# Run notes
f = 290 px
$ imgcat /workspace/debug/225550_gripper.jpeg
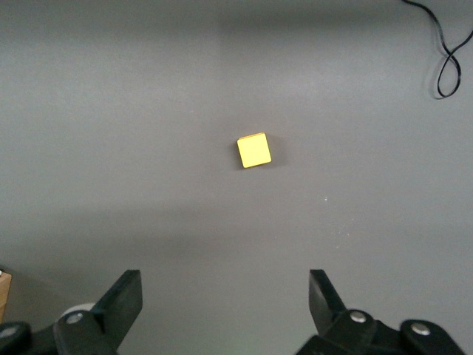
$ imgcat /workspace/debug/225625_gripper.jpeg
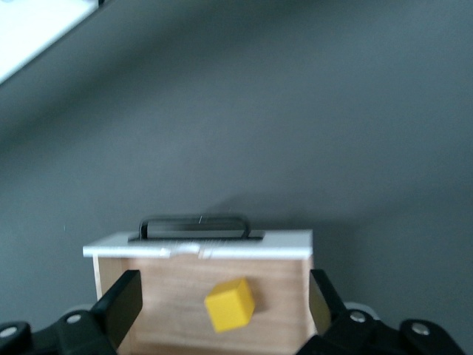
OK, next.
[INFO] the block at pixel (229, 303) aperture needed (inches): 2.7
